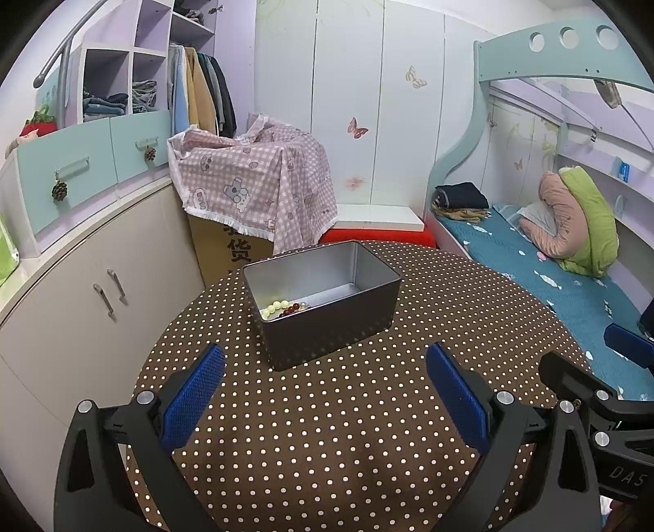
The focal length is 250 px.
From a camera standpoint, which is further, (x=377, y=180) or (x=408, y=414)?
(x=377, y=180)

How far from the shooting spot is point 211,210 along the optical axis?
0.841 meters

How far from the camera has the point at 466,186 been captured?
4.416ft

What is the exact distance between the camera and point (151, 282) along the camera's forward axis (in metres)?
0.705

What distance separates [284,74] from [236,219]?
3.401 ft

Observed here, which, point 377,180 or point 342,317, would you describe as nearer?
point 342,317

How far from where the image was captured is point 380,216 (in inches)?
56.49

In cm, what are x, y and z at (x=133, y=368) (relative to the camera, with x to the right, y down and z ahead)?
(-60.4, 28.8, 57.1)

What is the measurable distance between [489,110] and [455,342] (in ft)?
5.747

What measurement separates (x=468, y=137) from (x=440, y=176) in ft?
1.144

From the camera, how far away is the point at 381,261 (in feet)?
0.882

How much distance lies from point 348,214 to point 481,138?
1.078m

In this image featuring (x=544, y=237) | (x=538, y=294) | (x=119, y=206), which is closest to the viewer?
(x=119, y=206)

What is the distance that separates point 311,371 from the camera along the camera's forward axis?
230 millimetres

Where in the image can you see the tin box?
(323,302)

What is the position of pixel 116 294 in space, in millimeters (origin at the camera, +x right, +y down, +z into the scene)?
(-604, 56, 533)

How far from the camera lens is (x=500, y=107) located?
113.5 centimetres

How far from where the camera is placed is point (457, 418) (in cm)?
6.9
